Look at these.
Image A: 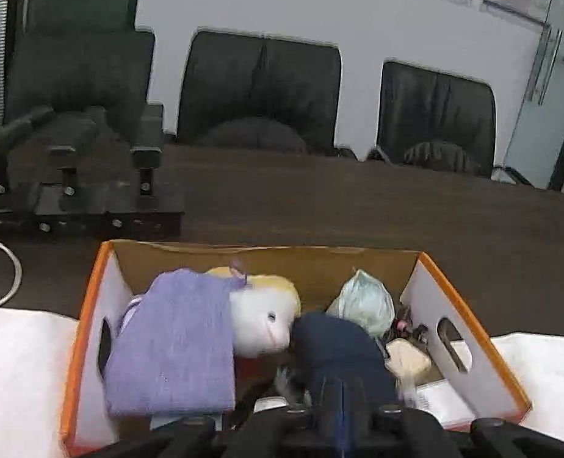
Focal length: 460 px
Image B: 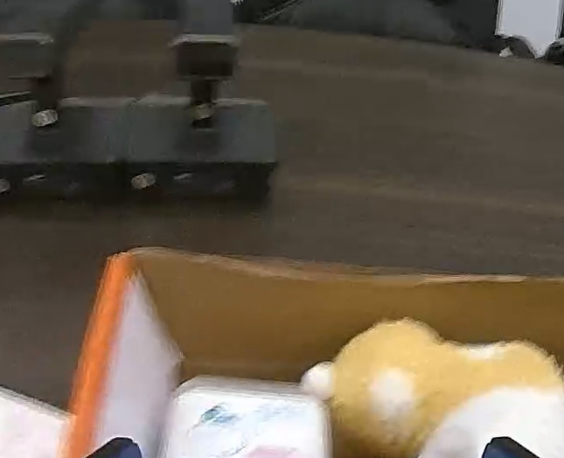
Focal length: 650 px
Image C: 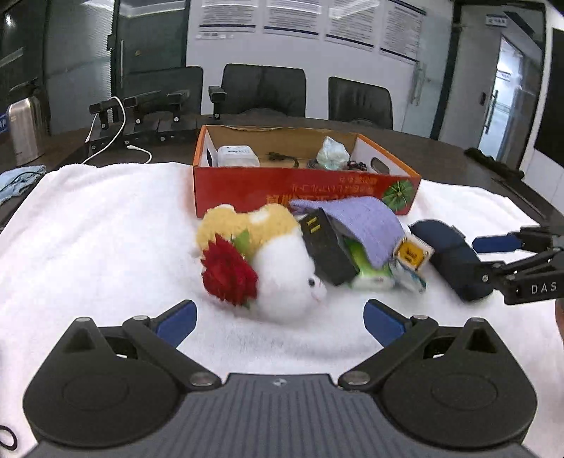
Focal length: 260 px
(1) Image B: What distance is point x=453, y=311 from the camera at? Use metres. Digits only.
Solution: 0.286
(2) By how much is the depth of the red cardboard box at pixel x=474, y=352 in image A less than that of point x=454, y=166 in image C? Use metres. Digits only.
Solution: 0.383
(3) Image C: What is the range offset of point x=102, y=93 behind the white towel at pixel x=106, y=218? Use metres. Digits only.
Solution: 1.842
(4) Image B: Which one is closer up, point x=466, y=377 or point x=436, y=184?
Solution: point x=466, y=377
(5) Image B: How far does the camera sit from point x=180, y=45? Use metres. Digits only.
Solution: 0.327
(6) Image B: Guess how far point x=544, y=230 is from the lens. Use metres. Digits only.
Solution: 0.446
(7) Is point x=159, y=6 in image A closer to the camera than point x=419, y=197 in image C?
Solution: No.
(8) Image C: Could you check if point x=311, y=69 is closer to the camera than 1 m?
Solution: No.
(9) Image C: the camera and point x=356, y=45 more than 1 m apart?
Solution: Yes.
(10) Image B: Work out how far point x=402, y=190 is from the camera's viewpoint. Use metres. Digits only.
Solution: 0.469
